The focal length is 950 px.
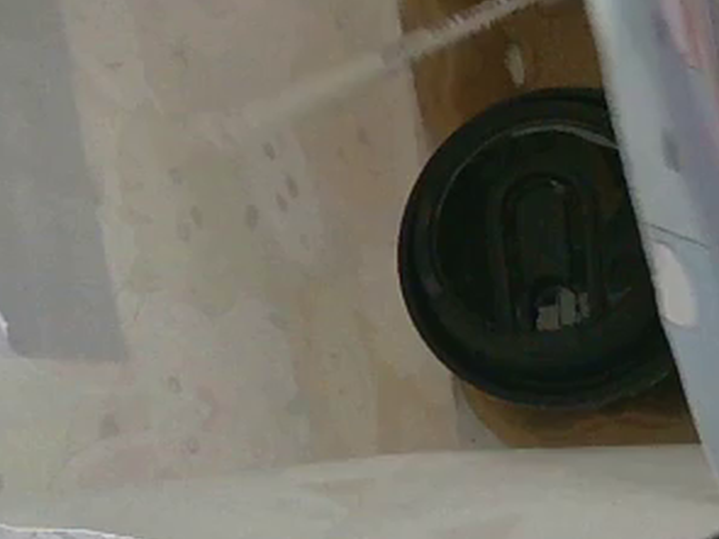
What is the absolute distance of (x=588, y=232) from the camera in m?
0.245

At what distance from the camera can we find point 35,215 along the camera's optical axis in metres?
0.173

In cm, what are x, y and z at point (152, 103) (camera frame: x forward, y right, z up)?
(21.2, -4.4, 3.6)

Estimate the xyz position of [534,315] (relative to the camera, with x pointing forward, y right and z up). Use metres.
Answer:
(0.252, 0.047, -0.012)

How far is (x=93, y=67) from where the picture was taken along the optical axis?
196mm

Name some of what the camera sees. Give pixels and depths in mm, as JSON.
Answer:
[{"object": "takeout coffee", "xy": [539, 284], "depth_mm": 250}]

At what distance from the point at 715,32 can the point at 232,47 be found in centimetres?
21.3

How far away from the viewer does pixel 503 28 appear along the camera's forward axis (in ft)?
1.264

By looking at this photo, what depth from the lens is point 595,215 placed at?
24.5cm

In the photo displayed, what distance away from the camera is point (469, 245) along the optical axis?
0.845 feet

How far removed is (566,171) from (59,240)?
0.134 metres

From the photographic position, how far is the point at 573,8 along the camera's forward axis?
1.264 ft

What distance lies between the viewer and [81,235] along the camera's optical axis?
18.3 centimetres

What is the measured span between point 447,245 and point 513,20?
0.550 feet

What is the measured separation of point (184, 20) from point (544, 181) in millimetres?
100
